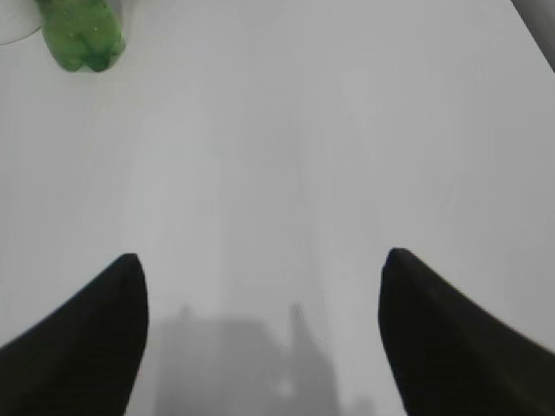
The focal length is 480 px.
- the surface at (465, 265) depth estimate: 303 millimetres
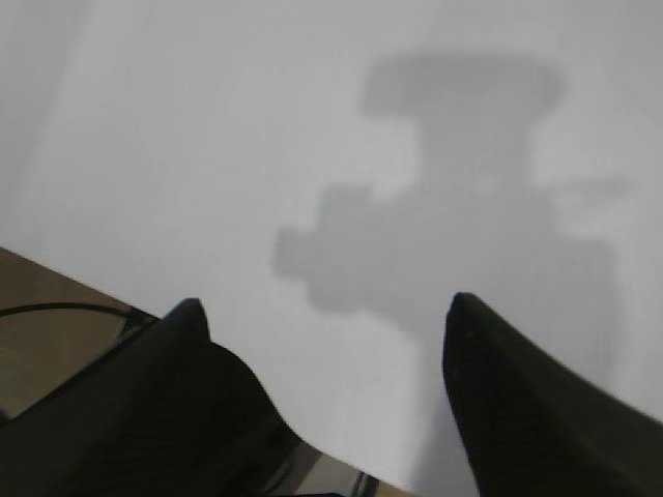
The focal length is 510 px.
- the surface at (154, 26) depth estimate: 241 millimetres
